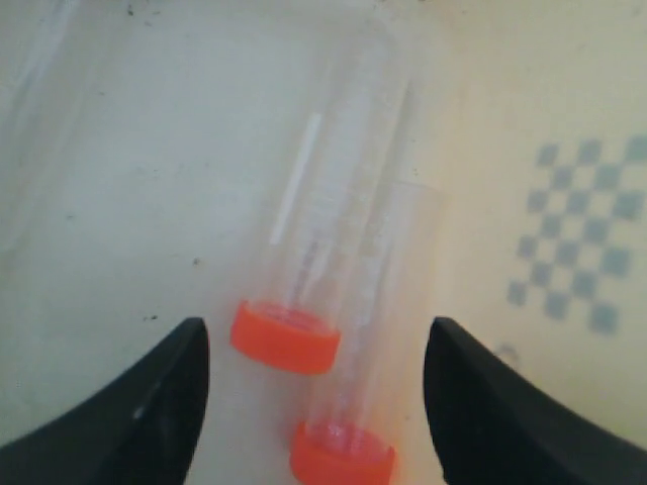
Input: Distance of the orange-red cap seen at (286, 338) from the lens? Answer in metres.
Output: 0.164 m
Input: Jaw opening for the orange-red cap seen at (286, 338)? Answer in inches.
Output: 0.8 in
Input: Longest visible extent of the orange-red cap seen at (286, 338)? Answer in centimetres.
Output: 3.6 cm
